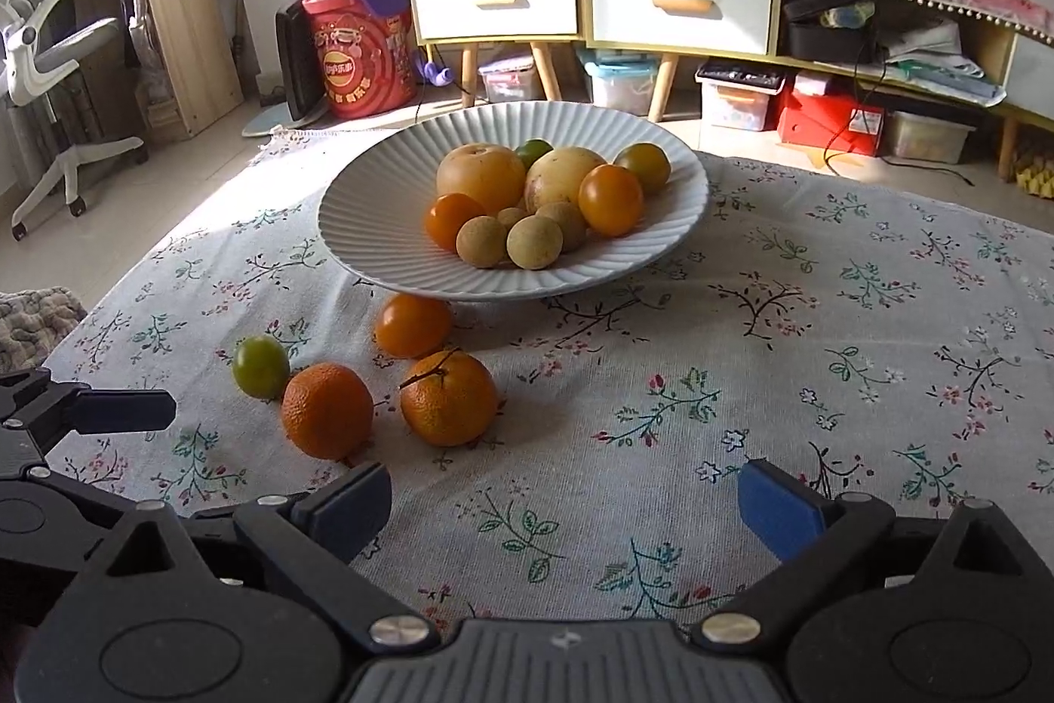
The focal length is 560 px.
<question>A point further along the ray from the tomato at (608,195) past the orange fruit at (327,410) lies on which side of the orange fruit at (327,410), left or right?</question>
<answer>Left.</answer>
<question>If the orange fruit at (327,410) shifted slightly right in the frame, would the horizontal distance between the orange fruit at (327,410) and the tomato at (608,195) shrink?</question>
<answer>Yes.</answer>
